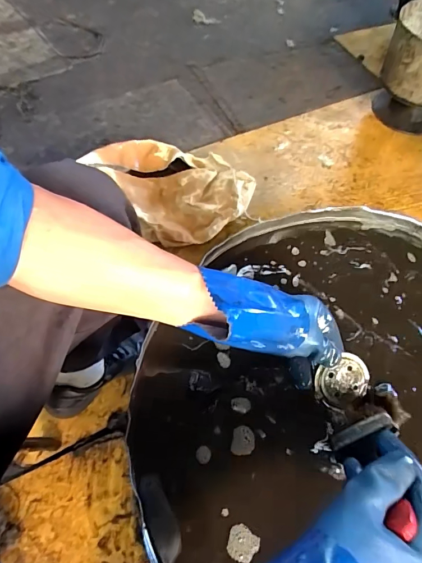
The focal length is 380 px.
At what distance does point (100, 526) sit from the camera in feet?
2.327

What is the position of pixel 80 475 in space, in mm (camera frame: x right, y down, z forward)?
(-253, 381, 750)

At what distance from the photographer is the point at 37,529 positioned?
706mm

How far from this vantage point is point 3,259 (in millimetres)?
319

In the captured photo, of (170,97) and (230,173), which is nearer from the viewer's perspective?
(230,173)

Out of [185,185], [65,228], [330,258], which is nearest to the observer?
[65,228]

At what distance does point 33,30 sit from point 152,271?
1.510m

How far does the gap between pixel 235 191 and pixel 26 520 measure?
32.83 inches

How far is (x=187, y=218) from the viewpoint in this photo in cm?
100.2

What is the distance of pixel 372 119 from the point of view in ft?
4.259

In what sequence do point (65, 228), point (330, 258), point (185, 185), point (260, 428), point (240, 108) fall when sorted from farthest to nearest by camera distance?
1. point (240, 108)
2. point (185, 185)
3. point (330, 258)
4. point (260, 428)
5. point (65, 228)

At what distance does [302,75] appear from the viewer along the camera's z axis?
1.401 metres

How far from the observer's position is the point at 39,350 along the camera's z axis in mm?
435

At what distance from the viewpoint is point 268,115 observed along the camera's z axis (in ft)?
4.336

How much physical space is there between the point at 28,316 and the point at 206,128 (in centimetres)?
98.7

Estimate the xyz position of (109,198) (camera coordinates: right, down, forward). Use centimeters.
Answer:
(-10.9, -9.0, 43.2)

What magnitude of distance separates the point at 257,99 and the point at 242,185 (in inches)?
19.50

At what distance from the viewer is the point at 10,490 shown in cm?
73.9

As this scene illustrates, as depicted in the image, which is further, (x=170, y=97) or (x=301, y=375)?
(x=170, y=97)

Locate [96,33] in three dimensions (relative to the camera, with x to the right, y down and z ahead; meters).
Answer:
(-0.414, -0.906, 1.477)

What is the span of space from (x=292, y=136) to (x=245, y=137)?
16.2 cm

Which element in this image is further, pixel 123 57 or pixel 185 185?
pixel 123 57

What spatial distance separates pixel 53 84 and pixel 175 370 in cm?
119.3
